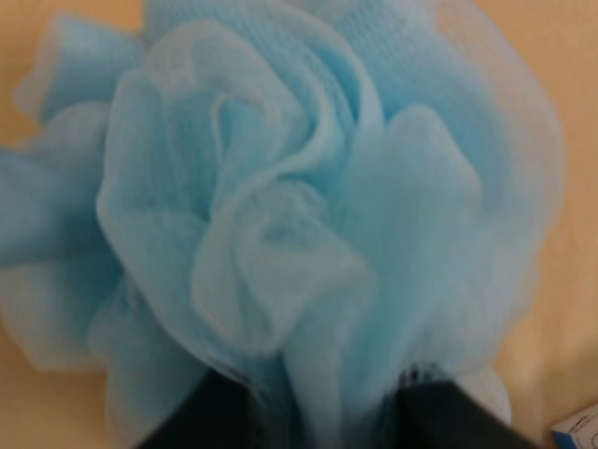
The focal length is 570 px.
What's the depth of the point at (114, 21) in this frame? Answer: 23.7 cm
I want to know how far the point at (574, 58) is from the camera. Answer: 26.7 cm
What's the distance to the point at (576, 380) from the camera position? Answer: 23.3 cm
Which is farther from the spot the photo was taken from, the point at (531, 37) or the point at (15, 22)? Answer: the point at (531, 37)
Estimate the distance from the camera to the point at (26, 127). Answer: 22.2 cm
